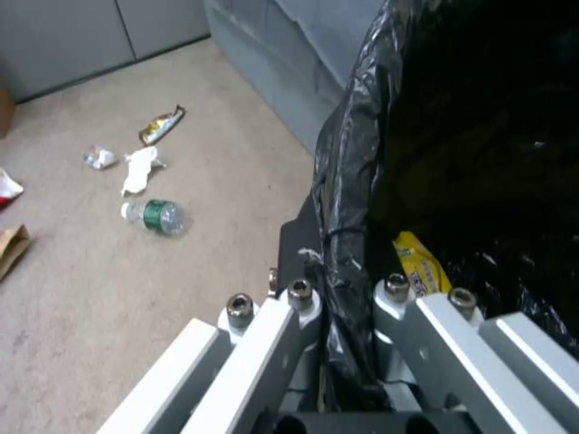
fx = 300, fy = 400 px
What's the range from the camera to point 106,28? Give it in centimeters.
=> Around 138 centimeters
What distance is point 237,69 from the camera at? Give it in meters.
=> Around 1.27 meters
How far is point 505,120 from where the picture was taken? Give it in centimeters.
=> Around 20 centimeters
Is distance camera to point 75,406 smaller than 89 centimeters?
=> Yes
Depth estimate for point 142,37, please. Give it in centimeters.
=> Around 147 centimeters
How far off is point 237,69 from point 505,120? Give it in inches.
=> Around 48 inches
